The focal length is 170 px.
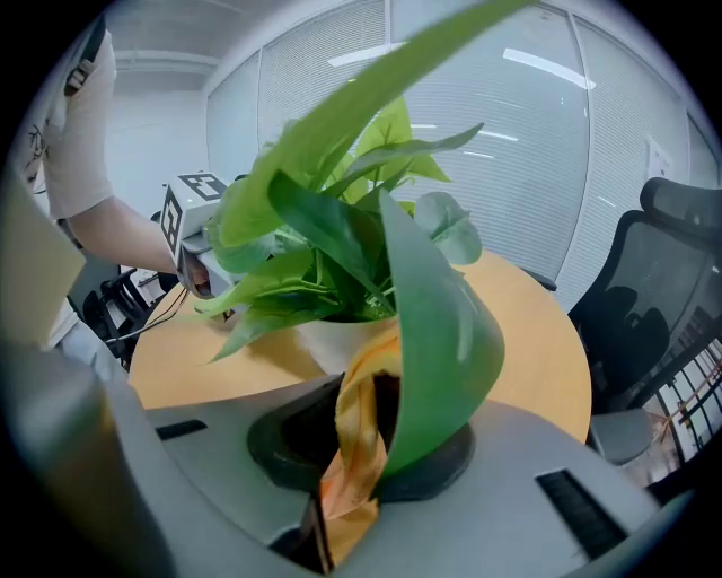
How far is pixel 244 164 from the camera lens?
123.1 centimetres

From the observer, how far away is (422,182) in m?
0.82

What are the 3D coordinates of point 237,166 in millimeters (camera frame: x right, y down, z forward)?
(-1260, -1207, 1277)

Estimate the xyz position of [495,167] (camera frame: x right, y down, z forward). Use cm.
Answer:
(67.5, -60.5, 63.3)

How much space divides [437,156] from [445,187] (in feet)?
0.57

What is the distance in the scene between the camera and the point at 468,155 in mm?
662

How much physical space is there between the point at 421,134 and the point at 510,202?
589 mm

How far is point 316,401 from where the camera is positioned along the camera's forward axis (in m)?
0.07

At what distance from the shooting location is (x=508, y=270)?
1.407 ft

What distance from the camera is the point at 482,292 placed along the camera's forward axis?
1.054 feet

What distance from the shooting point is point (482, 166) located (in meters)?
0.66

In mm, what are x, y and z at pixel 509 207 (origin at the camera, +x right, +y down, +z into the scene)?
(773, -419, 691)

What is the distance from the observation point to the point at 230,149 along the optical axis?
1.22 meters

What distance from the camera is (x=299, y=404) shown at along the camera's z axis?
0.206 ft
